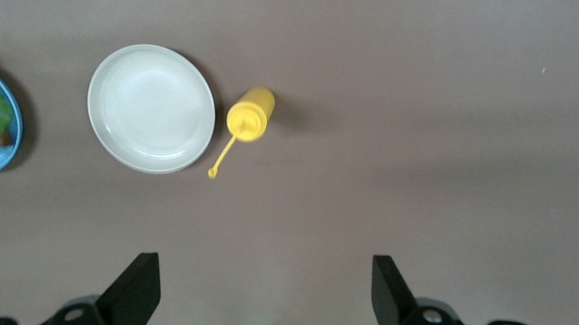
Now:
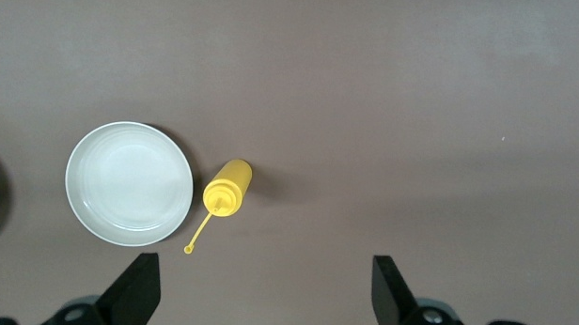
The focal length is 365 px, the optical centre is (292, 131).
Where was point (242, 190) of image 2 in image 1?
[267, 114]
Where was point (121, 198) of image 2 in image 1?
[144, 125]
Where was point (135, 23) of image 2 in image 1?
out of view
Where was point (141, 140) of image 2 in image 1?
[161, 65]
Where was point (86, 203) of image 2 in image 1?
[109, 129]
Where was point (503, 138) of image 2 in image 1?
[543, 71]
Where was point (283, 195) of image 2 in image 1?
[306, 125]
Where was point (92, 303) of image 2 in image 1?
on the gripper
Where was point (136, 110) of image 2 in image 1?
[156, 34]
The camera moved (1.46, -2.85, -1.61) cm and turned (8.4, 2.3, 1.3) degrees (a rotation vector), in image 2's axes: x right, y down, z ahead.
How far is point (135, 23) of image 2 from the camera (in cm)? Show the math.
Same point in image 1: out of view, so can't triangulate
Estimated depth: about 55.6 cm
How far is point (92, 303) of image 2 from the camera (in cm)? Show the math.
Same point in image 1: it moves with the camera, so can't triangulate
Estimated depth: about 11.4 cm
